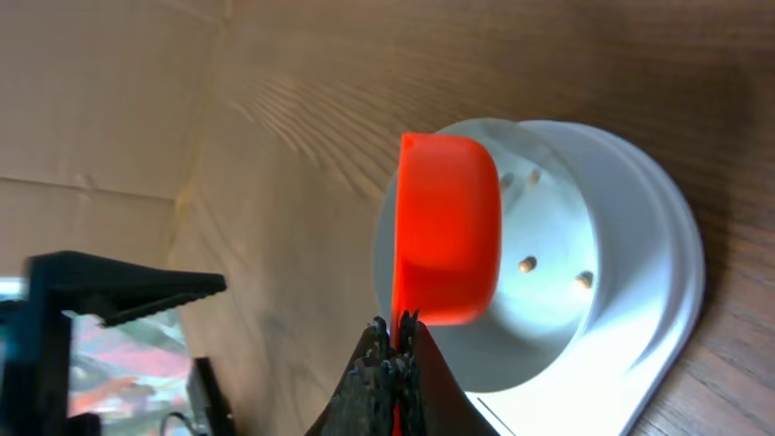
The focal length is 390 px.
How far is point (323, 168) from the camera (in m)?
0.43
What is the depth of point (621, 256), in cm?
16.4
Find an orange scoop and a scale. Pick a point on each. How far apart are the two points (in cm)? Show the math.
Orange scoop: pixel (448, 199), depth ≈ 11.0 cm
Scale: pixel (561, 359), depth ≈ 13.4 cm
Difference across the image ≈ 6.8 cm
Depth difference = 13.4 − 11.0 = 2.4 cm
Straight-line distance = √(difference across the image² + depth difference²) = √(6.8² + 2.4²) = 7.2 cm
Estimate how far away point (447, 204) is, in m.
0.11
